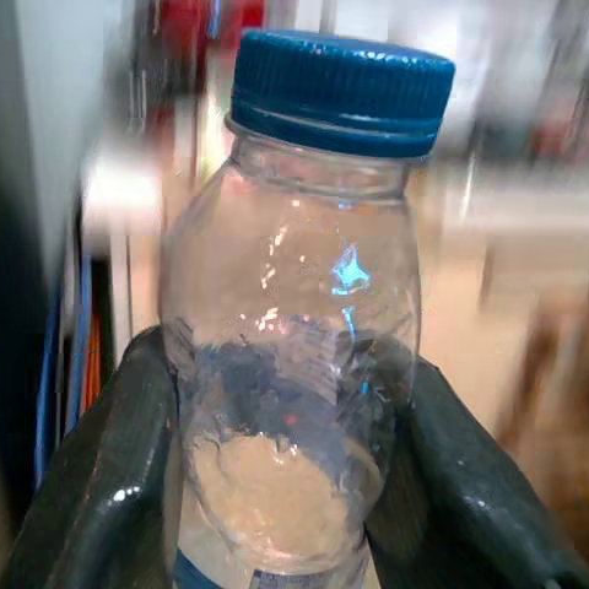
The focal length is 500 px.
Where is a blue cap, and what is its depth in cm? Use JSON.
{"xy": [328, 92], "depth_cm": 6.1}
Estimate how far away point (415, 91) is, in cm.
6.1
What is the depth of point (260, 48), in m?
0.064
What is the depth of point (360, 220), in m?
0.070
